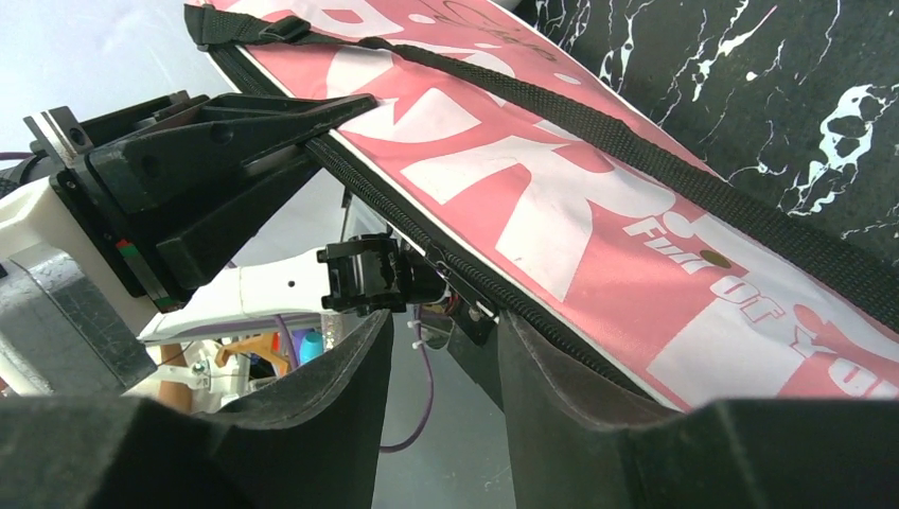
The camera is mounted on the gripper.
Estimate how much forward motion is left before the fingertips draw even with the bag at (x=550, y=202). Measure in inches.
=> 1.9 in
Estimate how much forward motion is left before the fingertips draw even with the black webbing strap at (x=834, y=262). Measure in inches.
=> 1.0 in
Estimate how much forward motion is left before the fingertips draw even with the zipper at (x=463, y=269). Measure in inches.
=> 0.8 in
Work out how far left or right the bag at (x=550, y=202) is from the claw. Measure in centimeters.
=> right by 4.0 cm
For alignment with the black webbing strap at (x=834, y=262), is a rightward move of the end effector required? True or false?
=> true
